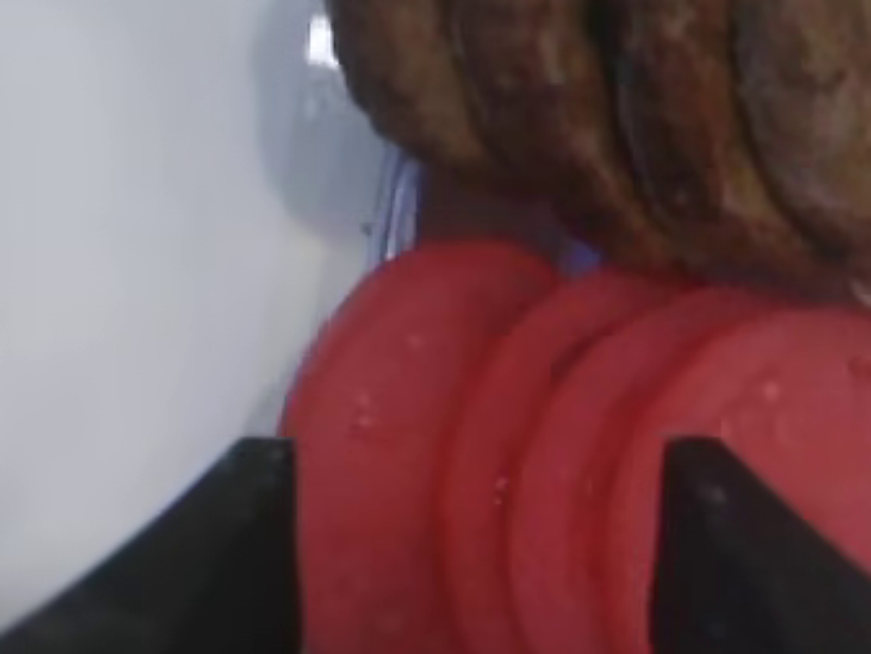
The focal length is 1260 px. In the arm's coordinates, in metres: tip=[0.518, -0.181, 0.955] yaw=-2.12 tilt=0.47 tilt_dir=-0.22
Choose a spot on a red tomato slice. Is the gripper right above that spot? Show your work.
Red tomato slice: at (388, 370)
Going straight down, the gripper lands at: (553, 460)
Gap right in the picture ≈ -0.025 m
Gap up in the picture ≈ 0.014 m
Picture right, in the arm's axes = (cos(yaw), sin(yaw)) = (cos(-2.12), sin(-2.12)) = (-0.522, -0.853)
Picture up, in the arm's axes = (-sin(yaw), cos(yaw)) = (0.853, -0.522)
Move = gap right × picture right + gap up × picture up = -0.025 × (-0.522, -0.853) + 0.014 × (0.853, -0.522) = (0.025, 0.014) m
Goal = tip + move = (0.518, -0.181) + (0.025, 0.014) = (0.543, -0.167) m
Distance to move = √(0.025² + 0.014²) = 0.029 m
Lined up (within 0.02 m)? 0.029 ≥ 0.02, so no
